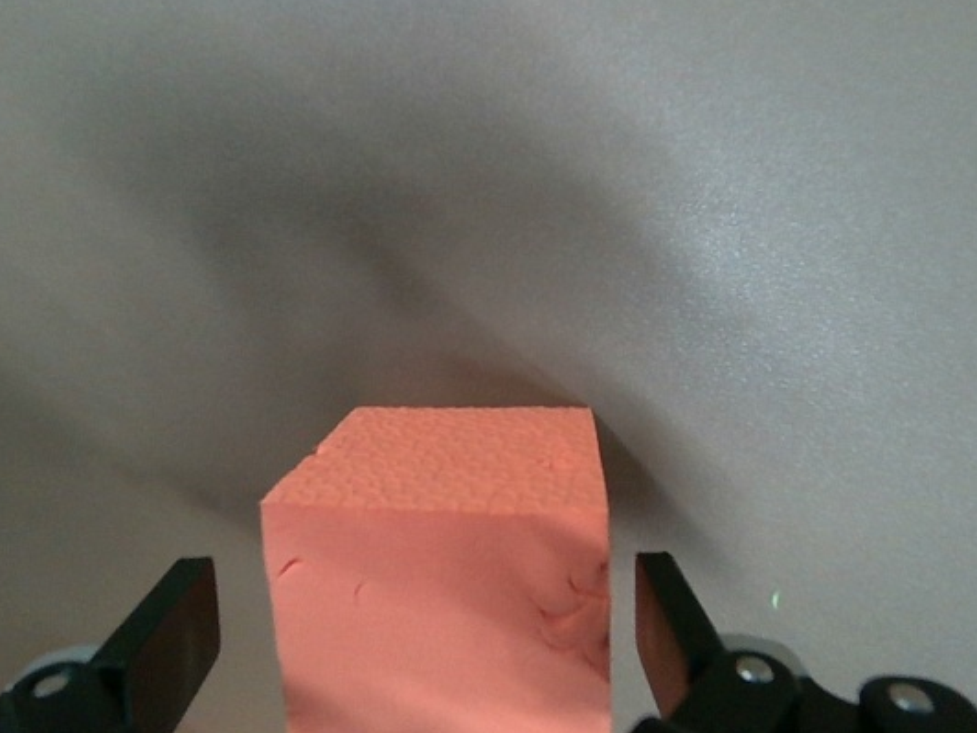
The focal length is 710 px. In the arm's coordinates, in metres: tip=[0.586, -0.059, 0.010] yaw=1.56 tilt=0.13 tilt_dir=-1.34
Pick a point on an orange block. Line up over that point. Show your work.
Orange block: pixel (436, 586)
Going straight down, the gripper lands at: (427, 562)
Gap right in the picture ≈ 0.011 m
Gap up in the picture ≈ 0.022 m, after correcting for the viewing angle (in raw pixels, the point is below the landing spot)
Picture right, in the arm's axes = (cos(yaw), sin(yaw)) = (cos(1.56), sin(1.56)) = (0.011, 1.000)
Picture up, in the arm's axes = (-sin(yaw), cos(yaw)) = (-1.000, 0.011)
Move = gap right * picture right + gap up * picture up = 0.011 * (0.011, 1.000) + 0.022 * (-1.000, 0.011) = (-0.022, 0.011) m
Goal = tip + move = (0.586, -0.059) + (-0.022, 0.011) = (0.564, -0.048) m
Length of the move = sqrt((-0.022)^2 + 0.011^2) = 0.025 m
Lined up to begin with (within 0.02 m)? 0.025 >= 0.02, so no
